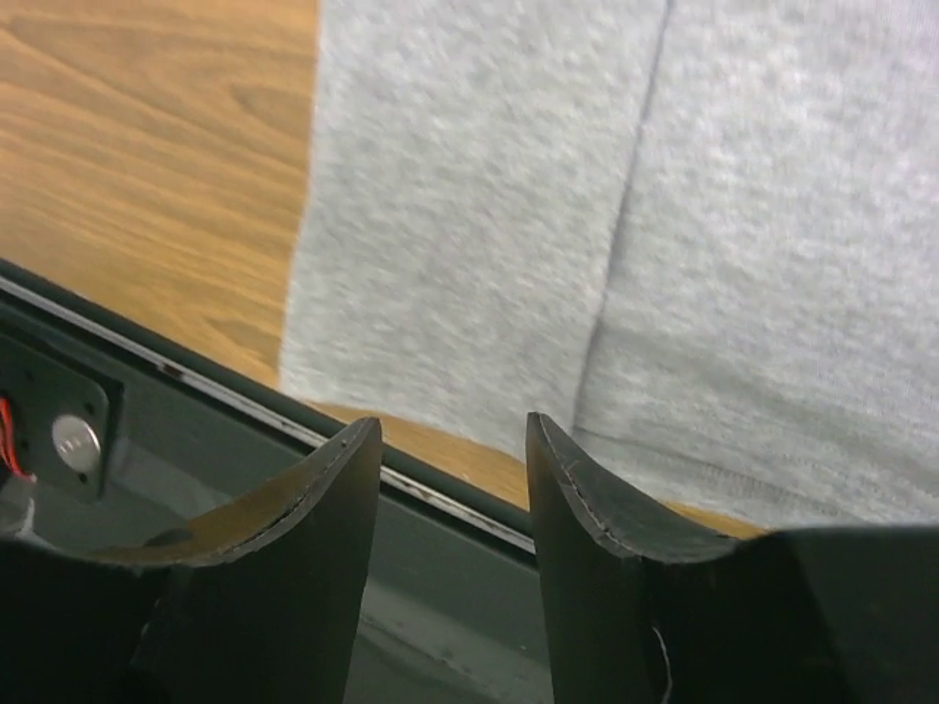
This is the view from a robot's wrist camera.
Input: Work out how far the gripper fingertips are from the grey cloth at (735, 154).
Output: 4.6 in in a straight line.
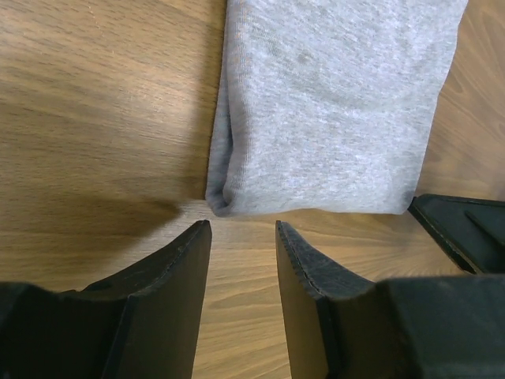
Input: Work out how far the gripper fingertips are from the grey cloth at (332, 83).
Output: 3.9 in in a straight line.
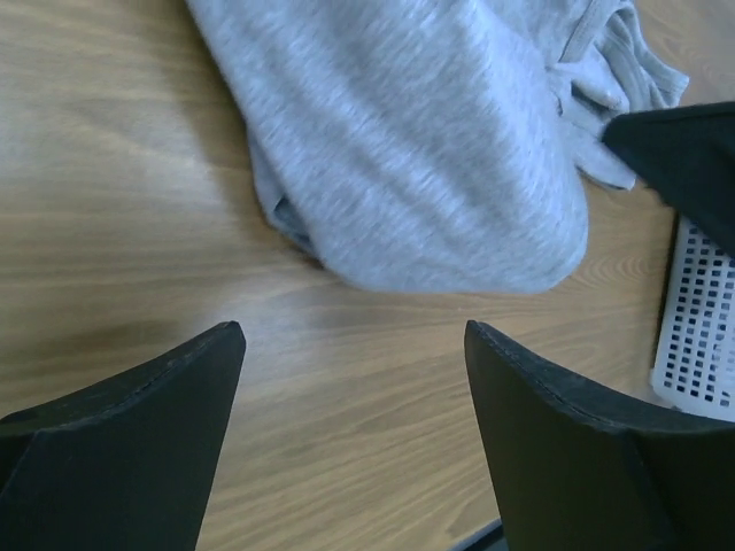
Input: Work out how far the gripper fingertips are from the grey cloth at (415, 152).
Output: 2.4 in in a straight line.
